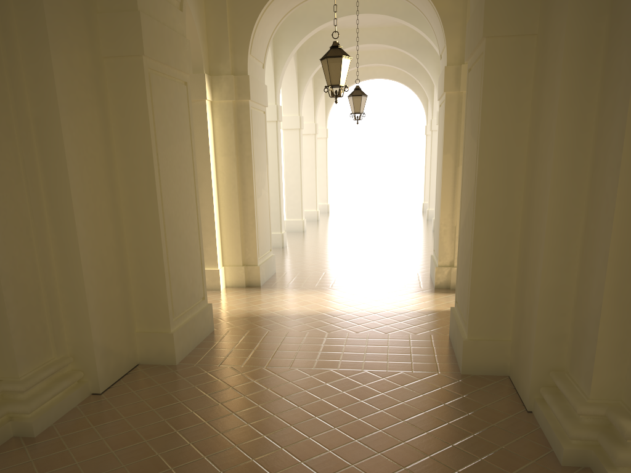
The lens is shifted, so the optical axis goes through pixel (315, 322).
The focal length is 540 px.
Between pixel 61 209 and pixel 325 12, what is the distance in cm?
1161

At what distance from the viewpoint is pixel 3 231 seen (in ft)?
16.1

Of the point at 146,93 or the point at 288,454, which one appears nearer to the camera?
the point at 288,454

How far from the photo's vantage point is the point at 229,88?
32.8 feet

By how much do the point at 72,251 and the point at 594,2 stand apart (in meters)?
5.21

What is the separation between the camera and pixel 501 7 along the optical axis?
5.23m

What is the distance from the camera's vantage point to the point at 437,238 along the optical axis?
10.8m

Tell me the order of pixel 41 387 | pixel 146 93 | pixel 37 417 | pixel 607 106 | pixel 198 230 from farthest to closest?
pixel 198 230 → pixel 146 93 → pixel 41 387 → pixel 37 417 → pixel 607 106

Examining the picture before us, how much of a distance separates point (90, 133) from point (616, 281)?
5213 millimetres

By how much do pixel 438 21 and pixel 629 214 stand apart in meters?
7.21

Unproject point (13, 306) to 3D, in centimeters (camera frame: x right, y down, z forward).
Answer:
(-284, -15, 508)

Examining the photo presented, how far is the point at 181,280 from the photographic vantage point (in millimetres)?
7054

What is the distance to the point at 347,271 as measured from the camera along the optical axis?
12438 mm

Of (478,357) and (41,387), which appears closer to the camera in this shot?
(41,387)

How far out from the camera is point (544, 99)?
4970mm

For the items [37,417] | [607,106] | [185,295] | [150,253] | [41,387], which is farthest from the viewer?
[185,295]

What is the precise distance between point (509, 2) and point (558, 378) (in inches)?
143

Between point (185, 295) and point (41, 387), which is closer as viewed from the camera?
point (41, 387)

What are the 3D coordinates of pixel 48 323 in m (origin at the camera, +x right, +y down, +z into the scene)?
(-2.77, 0.00, 5.59)

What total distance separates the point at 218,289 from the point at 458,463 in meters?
7.30

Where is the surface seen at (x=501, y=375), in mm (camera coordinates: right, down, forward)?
(2159, 619, 6250)

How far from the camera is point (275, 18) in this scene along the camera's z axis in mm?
10502

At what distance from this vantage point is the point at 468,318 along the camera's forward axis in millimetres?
6174
